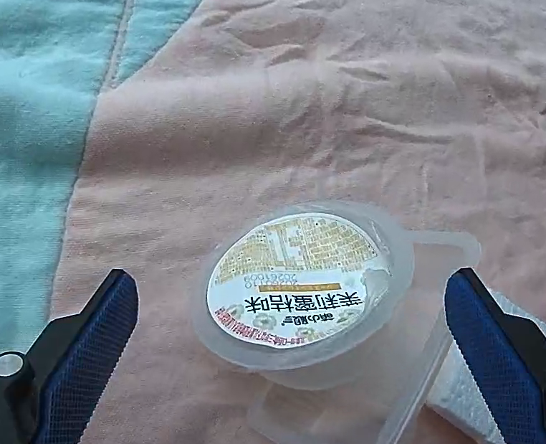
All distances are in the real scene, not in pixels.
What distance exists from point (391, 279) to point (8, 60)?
0.514ft

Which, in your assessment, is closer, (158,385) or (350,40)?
(158,385)

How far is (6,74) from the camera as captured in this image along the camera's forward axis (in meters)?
0.137

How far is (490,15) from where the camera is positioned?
0.849 feet

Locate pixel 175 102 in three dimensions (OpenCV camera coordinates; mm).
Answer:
(-37, -44, 160)

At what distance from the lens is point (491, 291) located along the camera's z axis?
7.40 inches

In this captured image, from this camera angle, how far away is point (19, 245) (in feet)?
0.434

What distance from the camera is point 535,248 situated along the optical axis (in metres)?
0.222

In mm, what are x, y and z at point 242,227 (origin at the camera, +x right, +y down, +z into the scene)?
(-11, 2, 163)

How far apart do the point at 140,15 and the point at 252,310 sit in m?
0.130

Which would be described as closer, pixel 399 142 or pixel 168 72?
pixel 168 72

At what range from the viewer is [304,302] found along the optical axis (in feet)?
0.389

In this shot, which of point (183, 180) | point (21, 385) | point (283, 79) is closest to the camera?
point (21, 385)

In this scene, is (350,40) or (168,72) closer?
(168,72)

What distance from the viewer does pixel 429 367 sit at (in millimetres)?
120

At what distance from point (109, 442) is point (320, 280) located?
9.1 centimetres

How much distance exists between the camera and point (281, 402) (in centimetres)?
15.4

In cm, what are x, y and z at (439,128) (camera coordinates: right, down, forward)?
(8.5, -4.6, 21.1)

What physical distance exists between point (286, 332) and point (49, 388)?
6.2 centimetres

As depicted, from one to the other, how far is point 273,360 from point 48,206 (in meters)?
0.091

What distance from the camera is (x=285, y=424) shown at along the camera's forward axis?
15.3 cm

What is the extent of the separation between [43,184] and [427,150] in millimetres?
171

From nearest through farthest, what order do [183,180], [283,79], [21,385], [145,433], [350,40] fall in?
[21,385], [145,433], [183,180], [283,79], [350,40]
